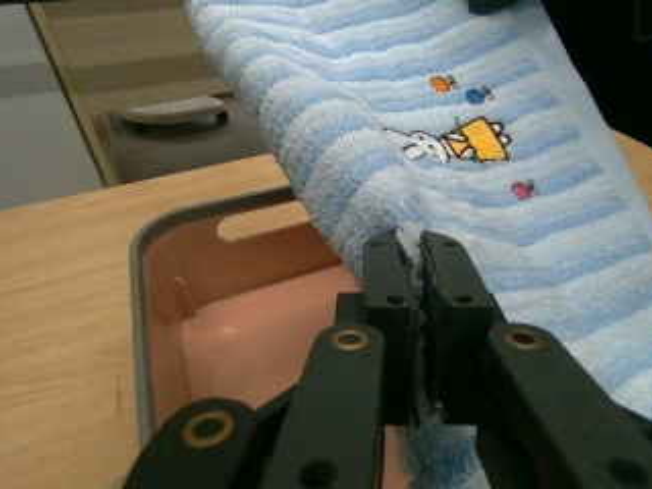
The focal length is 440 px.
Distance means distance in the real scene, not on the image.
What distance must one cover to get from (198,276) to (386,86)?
220mm

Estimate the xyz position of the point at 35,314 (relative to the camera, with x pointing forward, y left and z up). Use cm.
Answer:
(36.9, 22.9, -5.6)

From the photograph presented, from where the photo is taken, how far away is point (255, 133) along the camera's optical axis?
1.859m

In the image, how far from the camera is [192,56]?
1.333 m

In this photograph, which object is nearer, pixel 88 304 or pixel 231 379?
pixel 231 379

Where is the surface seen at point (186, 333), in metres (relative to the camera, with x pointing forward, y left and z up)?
(0.339, 0.103, -0.066)

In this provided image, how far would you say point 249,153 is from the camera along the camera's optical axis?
172.3cm

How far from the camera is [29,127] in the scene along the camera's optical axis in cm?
123.4

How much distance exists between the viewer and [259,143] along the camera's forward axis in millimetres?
1785

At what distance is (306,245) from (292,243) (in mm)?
12

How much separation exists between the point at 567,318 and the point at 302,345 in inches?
8.28

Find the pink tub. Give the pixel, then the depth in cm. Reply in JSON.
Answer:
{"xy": [149, 306], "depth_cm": 26.8}

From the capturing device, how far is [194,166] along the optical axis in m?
1.670

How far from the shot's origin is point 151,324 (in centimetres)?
26.1

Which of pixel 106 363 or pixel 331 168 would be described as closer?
pixel 331 168

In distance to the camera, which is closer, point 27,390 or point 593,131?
point 593,131

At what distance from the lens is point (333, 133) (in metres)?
0.133

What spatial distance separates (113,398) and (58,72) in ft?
3.904
